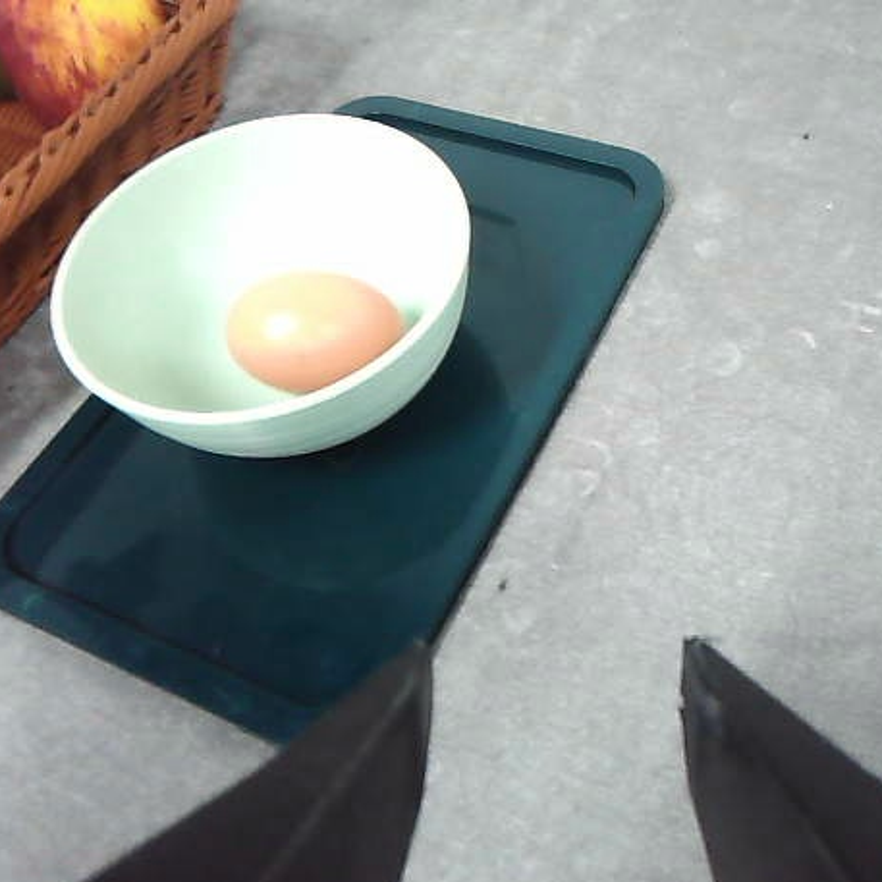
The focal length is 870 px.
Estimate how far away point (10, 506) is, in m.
0.30
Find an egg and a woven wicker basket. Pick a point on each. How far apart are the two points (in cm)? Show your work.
Egg: at (302, 329), depth ~ 29.2 cm
Woven wicker basket: at (10, 188), depth ~ 30.5 cm
Offset in the image plane ~ 11.7 cm
Depth offset = 30.5 - 29.2 = 1.3 cm
Straight-line distance = sqrt(offset in the image plane**2 + depth offset**2) = sqrt(11.7**2 + 1.3**2) = 11.8 cm
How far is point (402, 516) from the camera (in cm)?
29.3
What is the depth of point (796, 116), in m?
0.39
